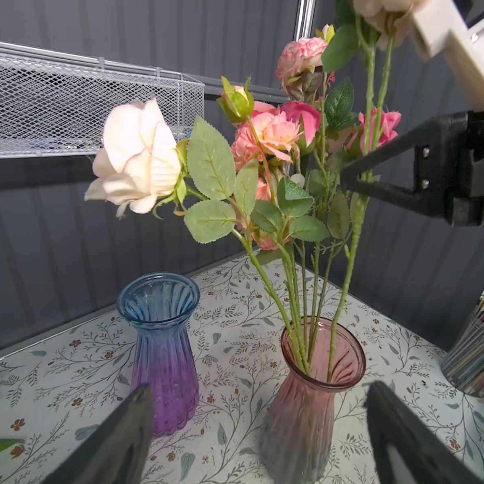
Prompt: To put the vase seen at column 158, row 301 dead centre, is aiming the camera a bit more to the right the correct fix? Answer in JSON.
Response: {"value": "no"}

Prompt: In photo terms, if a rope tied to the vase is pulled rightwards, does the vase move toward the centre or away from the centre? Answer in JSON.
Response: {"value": "toward the centre"}

